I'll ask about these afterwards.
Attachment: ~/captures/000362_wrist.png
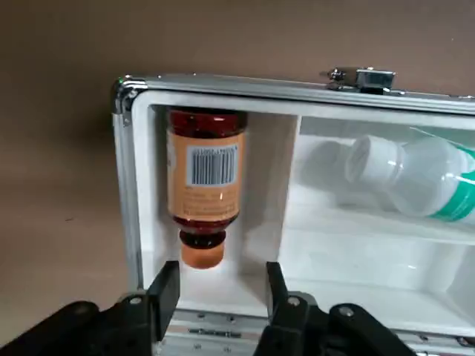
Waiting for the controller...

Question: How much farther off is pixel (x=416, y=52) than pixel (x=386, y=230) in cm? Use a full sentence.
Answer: Relative to pixel (x=386, y=230), pixel (x=416, y=52) is further back by 5.1 cm.

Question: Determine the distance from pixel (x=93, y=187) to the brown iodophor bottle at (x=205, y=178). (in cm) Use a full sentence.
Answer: The distance of pixel (x=93, y=187) from the brown iodophor bottle at (x=205, y=178) is about 19.4 cm.

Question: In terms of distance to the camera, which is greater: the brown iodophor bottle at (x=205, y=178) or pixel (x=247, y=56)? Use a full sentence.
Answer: Comparing how far the brown iodophor bottle at (x=205, y=178) and pixel (x=247, y=56) are from the camera, the farther is pixel (x=247, y=56).

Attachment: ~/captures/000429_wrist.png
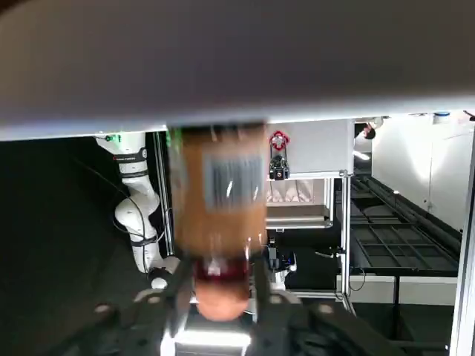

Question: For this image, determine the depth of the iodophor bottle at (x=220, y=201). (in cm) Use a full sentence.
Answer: Along the camera's viewing axis, the iodophor bottle at (x=220, y=201) is 11.3 cm out.

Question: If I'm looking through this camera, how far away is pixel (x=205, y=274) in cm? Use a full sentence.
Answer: Along the camera's viewing axis, pixel (x=205, y=274) is 12.6 cm out.

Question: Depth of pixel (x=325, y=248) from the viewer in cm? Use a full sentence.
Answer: Measured from the camera, pixel (x=325, y=248) is 185.0 cm away.

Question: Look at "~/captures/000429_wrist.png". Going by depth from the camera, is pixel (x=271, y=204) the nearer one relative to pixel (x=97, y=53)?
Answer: No

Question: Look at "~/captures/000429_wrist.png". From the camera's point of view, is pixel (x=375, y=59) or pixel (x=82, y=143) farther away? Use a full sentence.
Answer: From the camera's viewpoint, the farther of pixel (x=82, y=143) and pixel (x=375, y=59) is pixel (x=82, y=143).

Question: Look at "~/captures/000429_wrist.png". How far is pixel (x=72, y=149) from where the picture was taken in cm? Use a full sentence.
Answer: Seen from the camera, pixel (x=72, y=149) lies at a depth of 104.7 cm.

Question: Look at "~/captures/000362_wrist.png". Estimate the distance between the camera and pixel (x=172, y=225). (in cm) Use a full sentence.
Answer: Seen from the camera, pixel (x=172, y=225) lies at a depth of 19.0 cm.

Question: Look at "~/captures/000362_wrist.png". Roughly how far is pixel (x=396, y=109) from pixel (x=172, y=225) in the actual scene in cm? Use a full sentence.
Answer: The distance of pixel (x=396, y=109) from pixel (x=172, y=225) is about 14.6 cm.

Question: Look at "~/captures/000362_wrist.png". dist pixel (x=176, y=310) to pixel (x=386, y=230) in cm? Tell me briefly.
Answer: Straight-line distance, pixel (x=176, y=310) to pixel (x=386, y=230): 15.1 cm.

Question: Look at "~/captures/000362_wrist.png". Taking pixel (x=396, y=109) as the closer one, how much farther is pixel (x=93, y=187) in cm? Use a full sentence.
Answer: From the camera, pixel (x=93, y=187) is more distant than pixel (x=396, y=109) by 15.6 cm.

